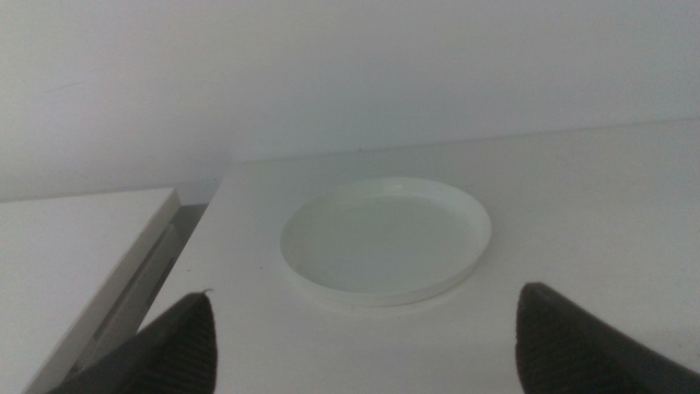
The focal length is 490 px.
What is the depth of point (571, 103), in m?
0.592
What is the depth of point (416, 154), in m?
0.603
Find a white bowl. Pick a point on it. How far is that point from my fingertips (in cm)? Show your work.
Where the fingertips would meet: at (366, 326), depth ≈ 11.9 cm
White bowl: at (385, 241), depth ≈ 44.7 cm
Forward = object depth − fingertip depth = 44.7 − 11.9 = 32.8 cm
Right of the fingertips ≈ 2.9 cm
Down from the fingertips ≈ 0.8 cm
Distance = √(forward² + right² + down²) = √(32.8² + 2.9² + 0.8²) = 32.9 cm
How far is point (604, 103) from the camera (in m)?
0.591
